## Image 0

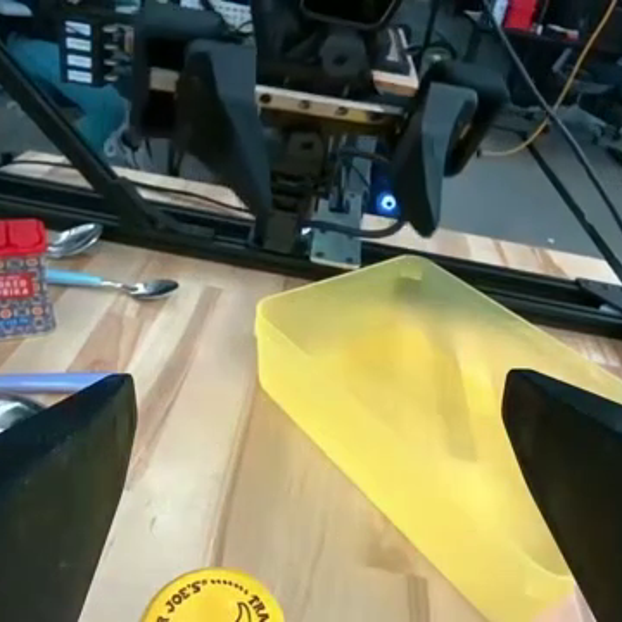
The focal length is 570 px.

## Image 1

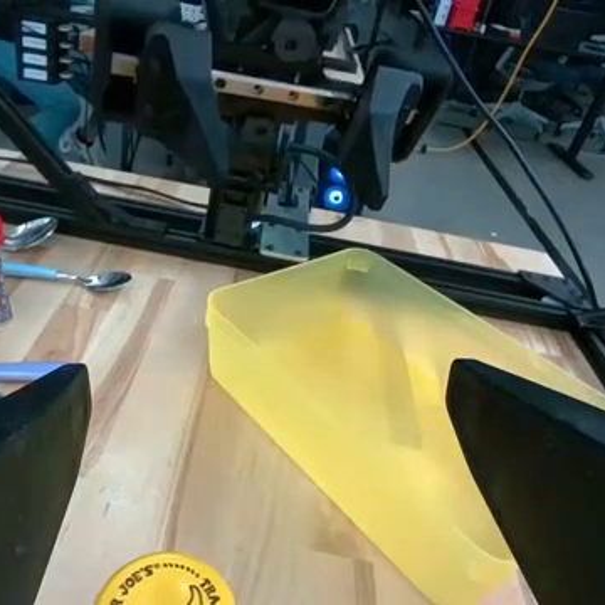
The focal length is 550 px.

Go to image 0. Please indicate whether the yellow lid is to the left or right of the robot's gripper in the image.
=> left
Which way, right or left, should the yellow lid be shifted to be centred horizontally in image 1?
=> right
